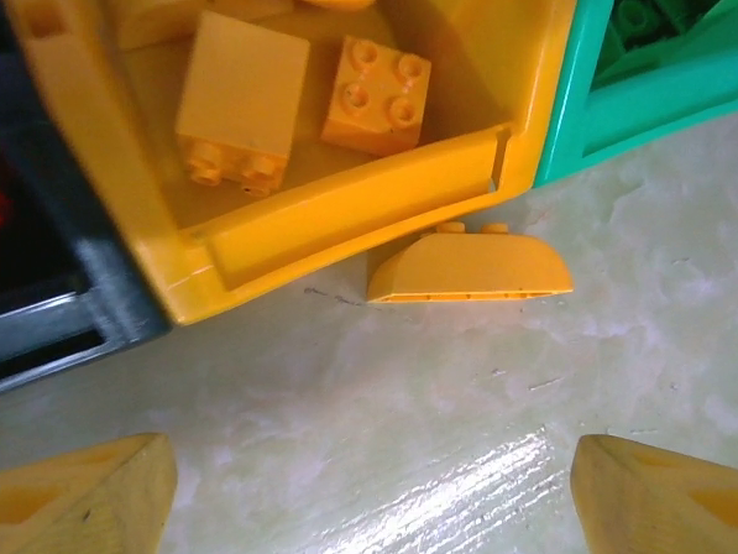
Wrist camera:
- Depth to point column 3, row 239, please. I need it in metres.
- roughly 0.118 m
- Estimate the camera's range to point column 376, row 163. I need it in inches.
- roughly 5.3 in
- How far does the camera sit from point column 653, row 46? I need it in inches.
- roughly 7.3 in
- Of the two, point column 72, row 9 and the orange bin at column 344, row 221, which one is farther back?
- the orange bin at column 344, row 221
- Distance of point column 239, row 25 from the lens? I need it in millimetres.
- roughly 141 mm
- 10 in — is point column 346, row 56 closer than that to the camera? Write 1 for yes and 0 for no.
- 1
